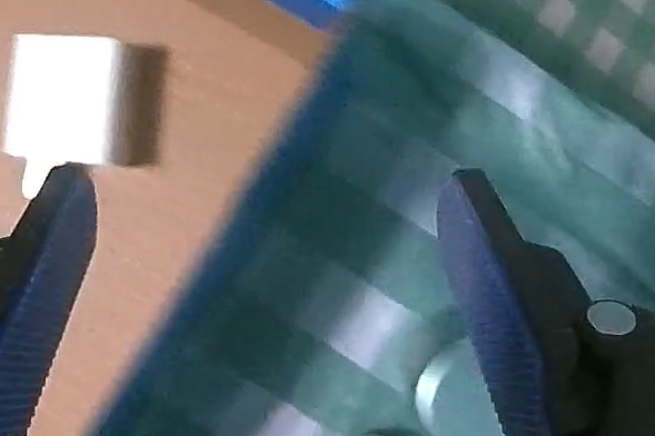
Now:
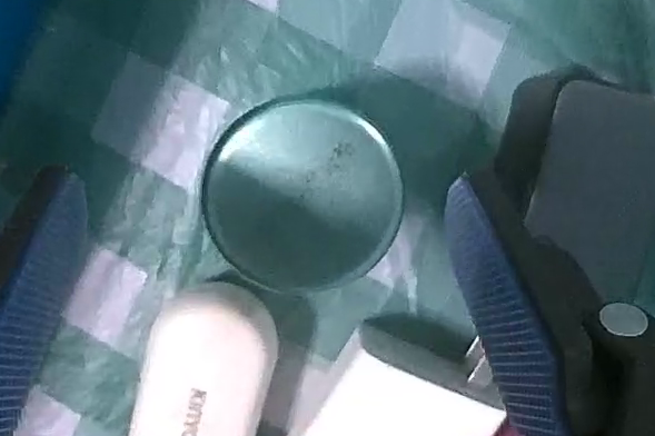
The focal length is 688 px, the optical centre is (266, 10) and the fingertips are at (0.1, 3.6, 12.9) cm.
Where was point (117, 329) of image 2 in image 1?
out of view
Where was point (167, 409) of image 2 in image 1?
out of view
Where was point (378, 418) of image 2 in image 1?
out of view
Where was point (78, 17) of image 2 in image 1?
[291, 229]
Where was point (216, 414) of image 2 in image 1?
out of view
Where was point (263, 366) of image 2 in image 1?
out of view
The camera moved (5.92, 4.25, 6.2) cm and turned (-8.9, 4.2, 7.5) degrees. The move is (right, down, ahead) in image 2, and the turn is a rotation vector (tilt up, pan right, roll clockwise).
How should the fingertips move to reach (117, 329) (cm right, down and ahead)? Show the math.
Match in image 1: out of view, so can't triangulate
Depth ≈ 19.8 cm
Right of the camera ≈ -4.7 cm
Down from the camera ≈ 10.1 cm
From the fingertips = (right, down, depth) − fingertips = (-4.7, 10.1, 19.8) − (0.1, 3.6, 12.9) = (-4.8, 6.5, 6.9) cm
Between the fingers? no
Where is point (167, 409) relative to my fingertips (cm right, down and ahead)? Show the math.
Match in image 1: out of view, so can't triangulate
Depth ≈ 16.9 cm
Right of the camera ≈ -2.8 cm
Down from the camera ≈ 11.3 cm
From the fingertips = (right, down, depth) − fingertips = (-2.8, 11.3, 16.9) − (0.1, 3.6, 12.9) = (-2.9, 7.7, 4.0) cm
Between the fingers? no
